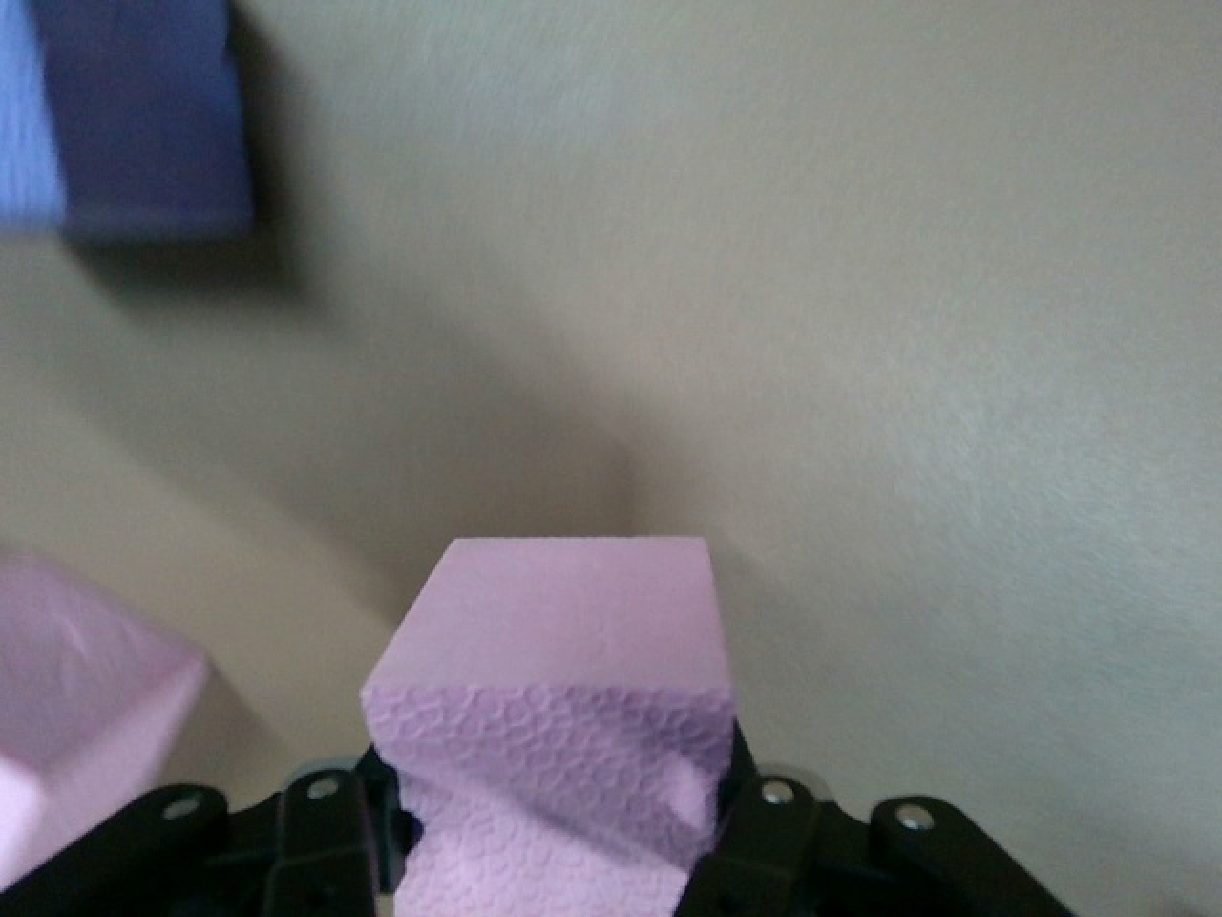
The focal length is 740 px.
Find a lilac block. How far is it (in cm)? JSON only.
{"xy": [548, 698], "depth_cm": 11.4}
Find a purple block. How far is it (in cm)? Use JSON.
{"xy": [121, 104], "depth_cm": 14.5}
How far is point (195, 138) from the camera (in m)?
0.167
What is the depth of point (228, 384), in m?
0.203
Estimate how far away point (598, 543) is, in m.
0.165
